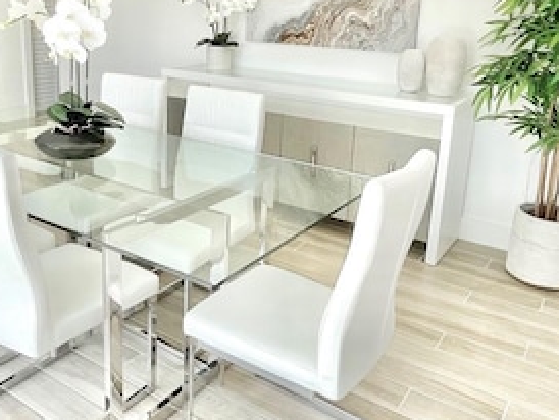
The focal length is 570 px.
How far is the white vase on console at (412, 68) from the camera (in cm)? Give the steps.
Endpoints: (411, 48), (411, 93)
True span ≈ 24.5 cm
Span in pixels = 93 − 48 = 45 px
Distance = focal length × true span / span in pixels = 570 × 24.5 / 45 = 310.3 cm
